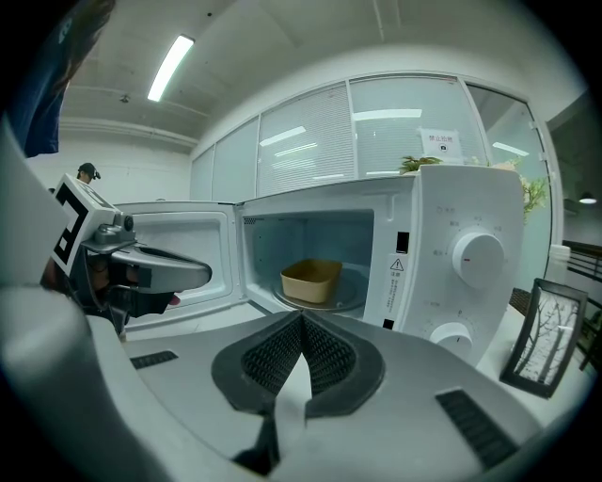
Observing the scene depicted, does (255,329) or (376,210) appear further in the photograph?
(376,210)

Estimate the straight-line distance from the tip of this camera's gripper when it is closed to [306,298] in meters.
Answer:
0.171

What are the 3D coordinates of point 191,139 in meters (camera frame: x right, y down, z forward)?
(-2.297, -2.095, 2.129)

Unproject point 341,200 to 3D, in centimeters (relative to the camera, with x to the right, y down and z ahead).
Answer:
(4.8, -4.9, 16.6)

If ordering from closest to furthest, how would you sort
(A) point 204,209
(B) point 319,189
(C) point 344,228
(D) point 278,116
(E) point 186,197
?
(B) point 319,189, (A) point 204,209, (C) point 344,228, (D) point 278,116, (E) point 186,197

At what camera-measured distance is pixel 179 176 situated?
7.657 ft

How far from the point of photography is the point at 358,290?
1.033ft

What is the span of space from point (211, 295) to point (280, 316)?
280mm

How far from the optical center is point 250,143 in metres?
1.522

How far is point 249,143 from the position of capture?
1.529 m

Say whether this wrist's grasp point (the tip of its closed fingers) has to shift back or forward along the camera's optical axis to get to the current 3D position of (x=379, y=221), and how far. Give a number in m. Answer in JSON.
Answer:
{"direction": "forward", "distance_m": 0.037}

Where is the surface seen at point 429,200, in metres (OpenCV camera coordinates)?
(0.099, -0.032, 0.087)

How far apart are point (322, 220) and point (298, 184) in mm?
904

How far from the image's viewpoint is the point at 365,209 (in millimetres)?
151

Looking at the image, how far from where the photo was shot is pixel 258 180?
1.500 metres

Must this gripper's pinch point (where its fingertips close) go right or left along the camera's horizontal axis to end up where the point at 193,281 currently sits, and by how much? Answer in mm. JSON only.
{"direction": "left", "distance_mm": 106}

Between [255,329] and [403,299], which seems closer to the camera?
[255,329]

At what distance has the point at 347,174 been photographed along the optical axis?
104.6 cm

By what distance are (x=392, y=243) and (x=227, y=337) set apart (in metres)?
0.163

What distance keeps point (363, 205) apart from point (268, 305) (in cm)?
26.5

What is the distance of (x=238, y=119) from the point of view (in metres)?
1.616

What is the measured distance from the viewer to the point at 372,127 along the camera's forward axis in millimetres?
899

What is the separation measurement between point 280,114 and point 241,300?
1852 millimetres

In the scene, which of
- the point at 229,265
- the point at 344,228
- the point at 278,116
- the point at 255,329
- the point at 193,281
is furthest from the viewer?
the point at 278,116

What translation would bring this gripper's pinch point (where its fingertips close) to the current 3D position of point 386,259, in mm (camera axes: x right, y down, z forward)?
(99, -33, 35)

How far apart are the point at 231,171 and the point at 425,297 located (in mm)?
2194
